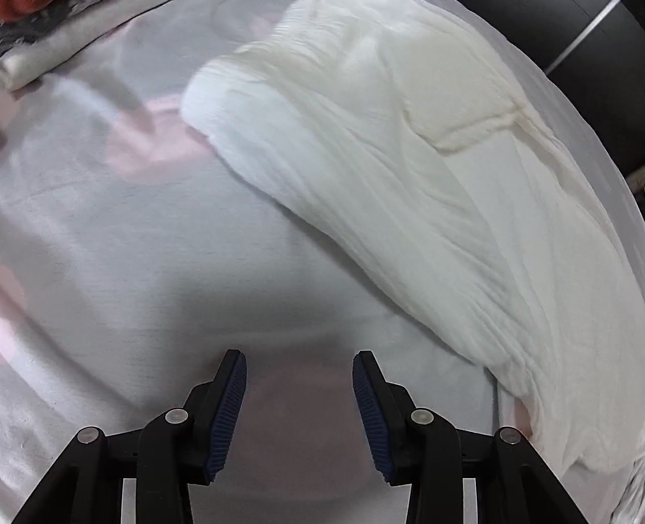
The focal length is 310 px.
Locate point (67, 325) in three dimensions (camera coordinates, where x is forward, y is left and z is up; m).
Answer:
(0.102, 0.114, -0.027)

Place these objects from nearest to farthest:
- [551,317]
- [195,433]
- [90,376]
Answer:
1. [195,433]
2. [90,376]
3. [551,317]

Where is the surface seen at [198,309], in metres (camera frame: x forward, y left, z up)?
(0.125, 0.053, -0.020)

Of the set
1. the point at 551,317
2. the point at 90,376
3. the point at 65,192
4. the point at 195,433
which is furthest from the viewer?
the point at 551,317

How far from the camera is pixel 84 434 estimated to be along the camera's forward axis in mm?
55

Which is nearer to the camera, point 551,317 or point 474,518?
point 474,518

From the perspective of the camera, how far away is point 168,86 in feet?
0.524

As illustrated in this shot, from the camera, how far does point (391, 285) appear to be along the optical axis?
15.2cm

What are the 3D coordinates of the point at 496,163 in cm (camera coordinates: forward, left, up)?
(22.5, -14.8, 8.4)

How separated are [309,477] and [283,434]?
0.025 meters

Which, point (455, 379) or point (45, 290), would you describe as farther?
point (455, 379)

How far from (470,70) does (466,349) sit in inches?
7.53

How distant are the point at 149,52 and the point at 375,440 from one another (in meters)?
0.271

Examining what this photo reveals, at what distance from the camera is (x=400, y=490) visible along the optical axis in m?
0.123

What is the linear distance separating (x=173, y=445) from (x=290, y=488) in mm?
79

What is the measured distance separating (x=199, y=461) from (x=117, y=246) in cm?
10.8

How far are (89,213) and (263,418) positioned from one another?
130 mm

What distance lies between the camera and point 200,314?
0.410ft

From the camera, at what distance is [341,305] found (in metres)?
0.144

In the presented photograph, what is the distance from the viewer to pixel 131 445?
2.38 inches

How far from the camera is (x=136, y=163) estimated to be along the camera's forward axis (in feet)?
0.452

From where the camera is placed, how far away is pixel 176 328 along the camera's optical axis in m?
0.120
